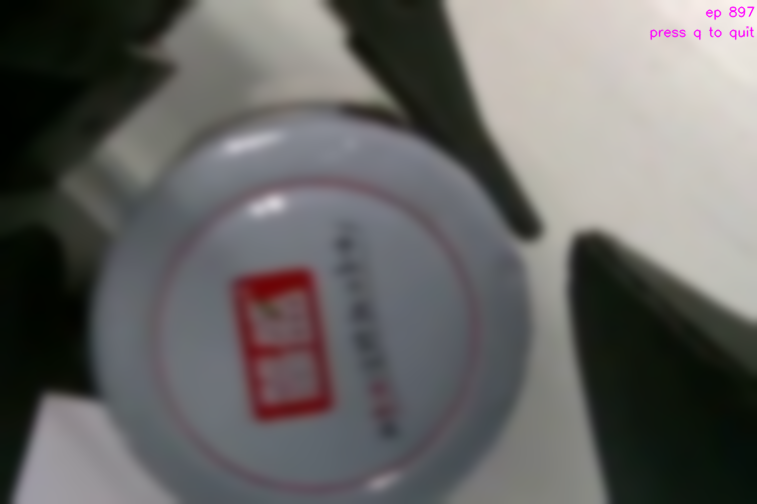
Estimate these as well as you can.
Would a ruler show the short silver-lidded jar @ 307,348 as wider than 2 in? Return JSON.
{"value": true}
